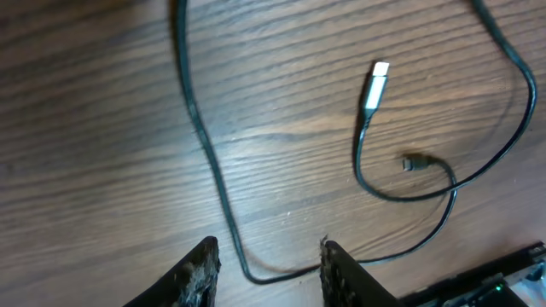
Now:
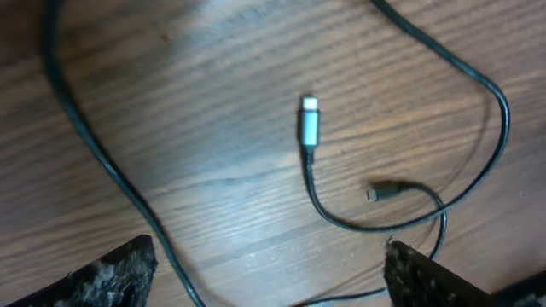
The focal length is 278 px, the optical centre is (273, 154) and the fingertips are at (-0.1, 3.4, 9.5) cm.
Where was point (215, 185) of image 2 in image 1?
[276, 139]
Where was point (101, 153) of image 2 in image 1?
[189, 92]
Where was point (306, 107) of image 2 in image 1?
[376, 72]
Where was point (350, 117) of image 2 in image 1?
[406, 87]
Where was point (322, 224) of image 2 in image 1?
[355, 189]
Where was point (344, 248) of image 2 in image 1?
[366, 215]
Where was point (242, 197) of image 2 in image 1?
[296, 154]
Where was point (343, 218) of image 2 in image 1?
[373, 186]
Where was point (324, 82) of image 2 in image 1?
[395, 49]
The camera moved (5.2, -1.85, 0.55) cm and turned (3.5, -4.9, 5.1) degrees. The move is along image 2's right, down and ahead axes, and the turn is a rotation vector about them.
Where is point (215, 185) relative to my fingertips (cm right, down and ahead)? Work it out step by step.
Match in image 1: (276, 139)
Lens distortion: small
With the camera's turn undone = (276, 139) rotated by (-3.5, 4.9, -5.1) degrees = (299, 155)
Parallax in x = 299 − 215 = 84 px
Pixels from centre = 299 − 273 = 26 px
Depth = (focal length × move right − pixels from centre × move ahead) / parallax = (278 × 5.2 − 26 × 0.55) / 84 = (1445.6 − 14.3) / 84 = 1431.3 / 84 = 17.0 cm
Right of the camera = (x − centre x) × depth / focal length = (215 − 273) × 17.0 / 278 = -3.5 cm
Down from the camera = (y − centre y) × depth / focal length = (185 − 154) × 17.0 / 278 = 1.9 cm
Offset = (right, down, depth) − fingertips = (-3.5, 1.9, 17.0) − (-0.1, 3.4, 9.5) = (-3.4, -1.5, 7.5) cm
Between the fingers? no
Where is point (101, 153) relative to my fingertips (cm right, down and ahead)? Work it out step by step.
Match in image 1: (189, 92)
Lens distortion: small
With the camera's turn undone = (189, 92) rotated by (-3.5, 4.9, -5.1) degrees = (211, 117)
Parallax in x = 211 − 101 = 110 px
Pixels from centre = 211 − 273 = -62 px
Depth = (focal length × move right − pixels from centre × move ahead) / parallax = (278 × 5.2 − (-62) × 0.55) / 110 = (1445.6 − (-34.1)) / 110 = 1479.7 / 110 = 13.5 cm
Right of the camera ≈ -8.5 cm
Down from the camera ≈ -0.1 cm
Offset = (right, down, depth) − fingertips = (-8.5, -0.1, 13.5) − (-0.1, 3.4, 9.5) = (-8.4, -3.5, 4.0) cm
Between the fingers? no
